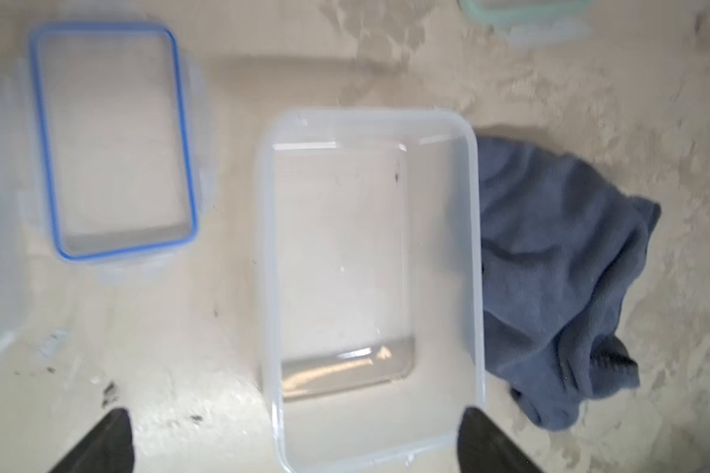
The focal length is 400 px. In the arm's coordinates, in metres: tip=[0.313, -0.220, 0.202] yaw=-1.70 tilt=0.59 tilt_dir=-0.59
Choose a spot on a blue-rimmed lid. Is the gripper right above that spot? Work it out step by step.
Blue-rimmed lid: pixel (106, 67)
Going straight down, the gripper lands at: (221, 296)
Gap right in the image ≈ -0.068 m
Gap up in the image ≈ 0.128 m
Image right, in the arm's axes = (cos(yaw), sin(yaw)) = (cos(-1.70), sin(-1.70)) = (-0.129, -0.992)
Image up, in the arm's axes = (-sin(yaw), cos(yaw)) = (0.992, -0.129)
Move = gap right × image right + gap up × image up = -0.068 × (-0.129, -0.992) + 0.128 × (0.992, -0.129) = (0.136, 0.051) m
New position = tip + move = (0.313, -0.220) + (0.136, 0.051) = (0.449, -0.169) m
Distance to move = √(0.136² + 0.051²) = 0.145 m
Lined up (within 0.02 m)? 0.145 ≥ 0.02, so no
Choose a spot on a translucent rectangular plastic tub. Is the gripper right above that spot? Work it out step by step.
Translucent rectangular plastic tub: pixel (370, 210)
Going straight down, the gripper lands at: (221, 296)
Gap right in the image ≈ 0.103 m
Gap up in the image ≈ 0.052 m
Image right, in the arm's axes = (cos(yaw), sin(yaw)) = (cos(-1.70), sin(-1.70)) = (-0.129, -0.992)
Image up, in the arm's axes = (-sin(yaw), cos(yaw)) = (0.992, -0.129)
Move = gap right × image right + gap up × image up = 0.103 × (-0.129, -0.992) + 0.052 × (0.992, -0.129) = (0.038, -0.109) m
New position = tip + move = (0.313, -0.220) + (0.038, -0.109) = (0.351, -0.329) m
Distance to move = √(0.038² + (-0.109)²) = 0.115 m
Lined up (within 0.02 m)? 0.115 ≥ 0.02, so no
